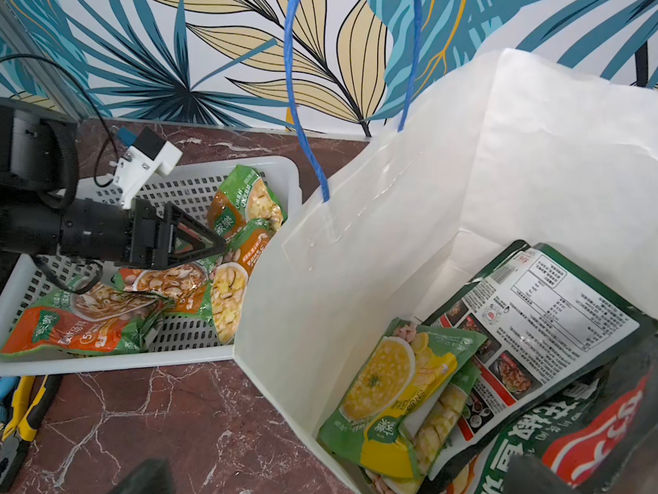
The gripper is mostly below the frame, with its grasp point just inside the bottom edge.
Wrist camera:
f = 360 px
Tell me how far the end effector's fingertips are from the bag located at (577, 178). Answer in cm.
~30.1 cm.

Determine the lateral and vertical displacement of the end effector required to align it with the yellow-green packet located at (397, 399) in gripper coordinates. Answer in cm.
Right by 5.7 cm; down by 16.8 cm.

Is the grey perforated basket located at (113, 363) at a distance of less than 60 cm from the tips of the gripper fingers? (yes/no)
Yes.

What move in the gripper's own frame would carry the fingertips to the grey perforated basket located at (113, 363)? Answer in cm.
Left by 22.7 cm; down by 15.0 cm; forward by 21.7 cm.

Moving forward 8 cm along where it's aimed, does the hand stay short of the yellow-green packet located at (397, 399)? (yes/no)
Yes.

